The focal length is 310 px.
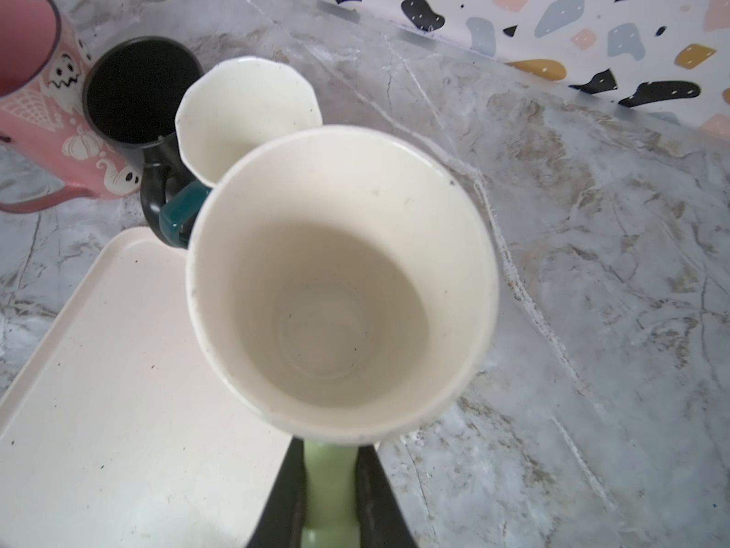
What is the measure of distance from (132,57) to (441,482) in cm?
36.4

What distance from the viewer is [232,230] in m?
0.087

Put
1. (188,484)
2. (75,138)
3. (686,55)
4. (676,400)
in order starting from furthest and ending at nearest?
(686,55) → (676,400) → (188,484) → (75,138)

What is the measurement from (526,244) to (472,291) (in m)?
0.235

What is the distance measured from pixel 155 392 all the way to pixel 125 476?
0.058 meters

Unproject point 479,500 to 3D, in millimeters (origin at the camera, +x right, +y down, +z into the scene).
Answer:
(83, 157, 241)

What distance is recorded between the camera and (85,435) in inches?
8.47

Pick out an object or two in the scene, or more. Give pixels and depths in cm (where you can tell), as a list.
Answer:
- teal mug [240,113]: 19.2 cm
- green mug [340,284]

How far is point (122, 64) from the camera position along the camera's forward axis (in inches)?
7.63

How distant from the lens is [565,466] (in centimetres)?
25.3

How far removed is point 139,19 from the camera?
12.15 inches

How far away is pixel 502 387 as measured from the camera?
261 millimetres

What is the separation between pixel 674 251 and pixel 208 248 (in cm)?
38.4

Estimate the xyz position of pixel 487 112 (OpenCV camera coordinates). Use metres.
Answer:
(0.119, -0.150, 0.320)

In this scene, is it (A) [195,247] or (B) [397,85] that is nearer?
(A) [195,247]

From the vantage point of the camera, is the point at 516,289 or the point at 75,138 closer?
the point at 75,138

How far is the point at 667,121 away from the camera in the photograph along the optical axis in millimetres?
353

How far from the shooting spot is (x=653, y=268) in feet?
0.978
